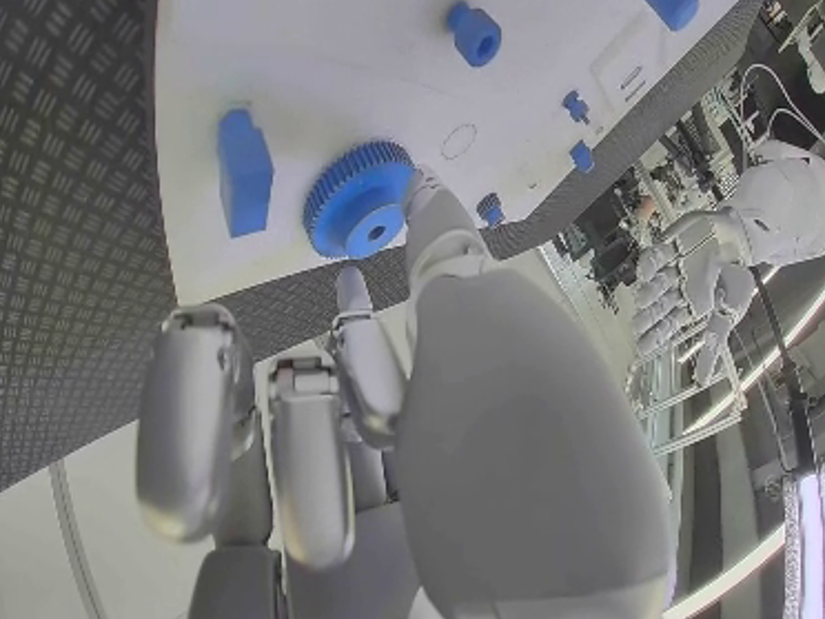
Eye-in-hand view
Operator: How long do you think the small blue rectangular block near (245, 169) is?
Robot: 1.2 inches
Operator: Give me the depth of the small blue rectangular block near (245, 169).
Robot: 2.6 inches
